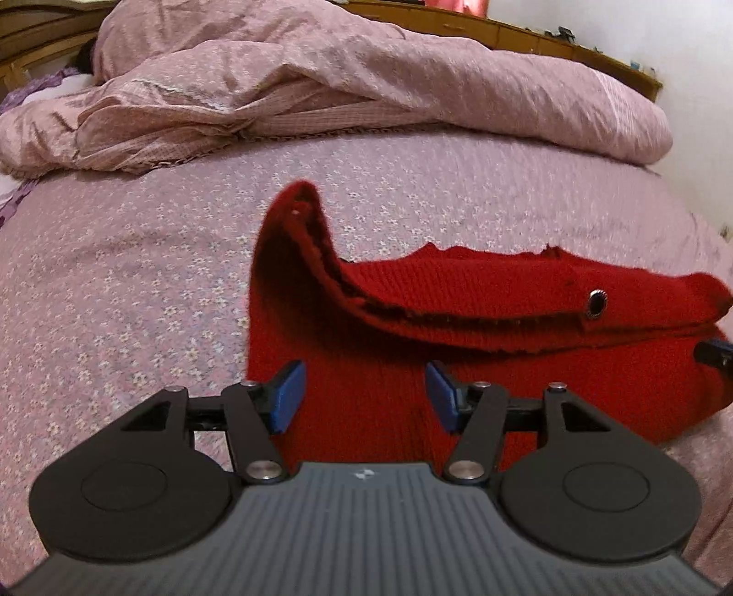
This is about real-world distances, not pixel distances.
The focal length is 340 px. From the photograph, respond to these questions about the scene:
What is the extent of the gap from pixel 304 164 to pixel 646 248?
1.669ft

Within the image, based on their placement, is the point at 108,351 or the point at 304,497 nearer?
the point at 304,497

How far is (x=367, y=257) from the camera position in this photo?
32.2 centimetres

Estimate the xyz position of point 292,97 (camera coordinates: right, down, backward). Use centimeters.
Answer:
(-11.1, -28.9, -45.9)

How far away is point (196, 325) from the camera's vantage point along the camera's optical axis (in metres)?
0.246

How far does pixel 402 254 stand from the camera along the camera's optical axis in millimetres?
328

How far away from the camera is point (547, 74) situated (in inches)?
21.80

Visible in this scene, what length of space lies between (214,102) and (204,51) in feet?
0.483

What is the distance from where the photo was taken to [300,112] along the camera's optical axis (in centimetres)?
48.0

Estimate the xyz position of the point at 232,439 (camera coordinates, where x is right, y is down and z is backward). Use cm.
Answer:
(-3.1, 3.5, -6.9)

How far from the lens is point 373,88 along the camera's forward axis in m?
0.477

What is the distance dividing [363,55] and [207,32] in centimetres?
57.7

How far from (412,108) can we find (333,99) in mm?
134

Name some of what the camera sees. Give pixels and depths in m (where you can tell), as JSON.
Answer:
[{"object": "pink flower-printed bed", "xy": [138, 284], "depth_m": 0.275}, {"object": "red ribbed knitted garment", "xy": [458, 367]}]

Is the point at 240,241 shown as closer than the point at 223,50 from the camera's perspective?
Yes

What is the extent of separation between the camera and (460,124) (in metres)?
0.565

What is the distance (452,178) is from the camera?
444 mm

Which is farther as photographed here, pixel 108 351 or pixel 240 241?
pixel 240 241
